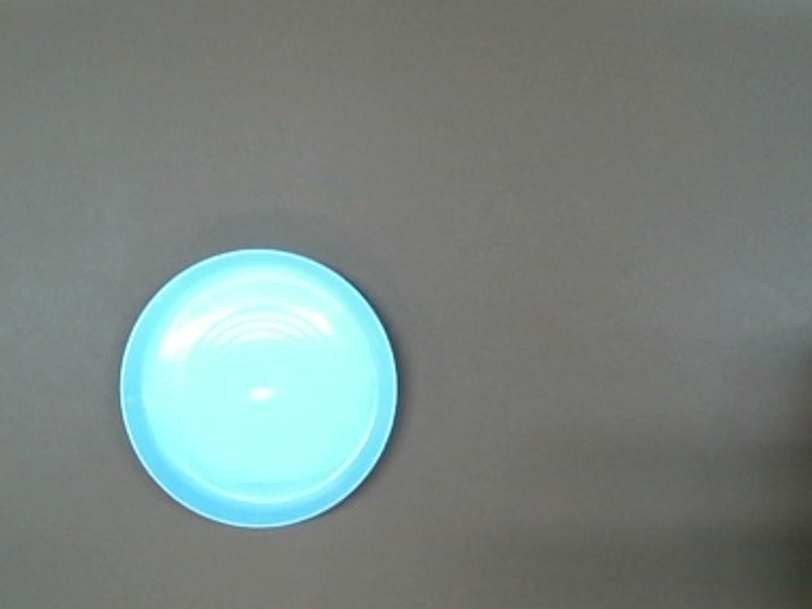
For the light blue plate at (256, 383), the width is 18.4 cm.
